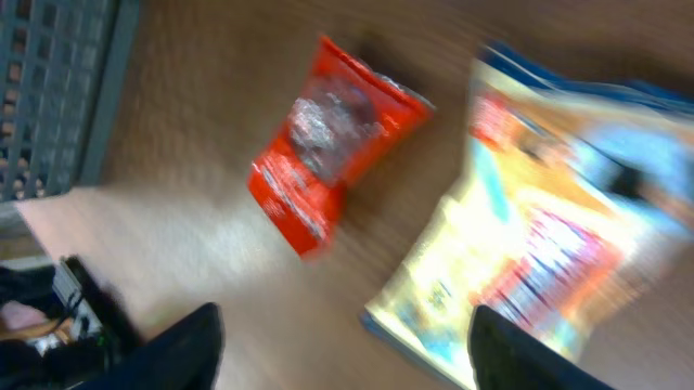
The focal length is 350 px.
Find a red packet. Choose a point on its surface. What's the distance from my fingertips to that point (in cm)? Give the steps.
Where the fingertips would meet: at (343, 322), depth ≈ 9.5 cm
Red packet: at (355, 113), depth ≈ 27.3 cm
Forward = object depth - fingertip depth = 27.3 - 9.5 = 17.8 cm
Right of the fingertips ≈ 0.9 cm
Down from the fingertips ≈ -9.7 cm
Straight-line distance = √(forward² + right² + down²) = √(17.8² + 0.9² + (-9.7)²) = 20.3 cm
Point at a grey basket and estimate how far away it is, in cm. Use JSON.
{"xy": [66, 37], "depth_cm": 42.2}
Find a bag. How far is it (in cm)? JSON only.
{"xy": [557, 232], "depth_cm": 19.3}
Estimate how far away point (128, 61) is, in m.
0.502
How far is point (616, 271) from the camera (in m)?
0.176
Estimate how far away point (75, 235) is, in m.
0.606
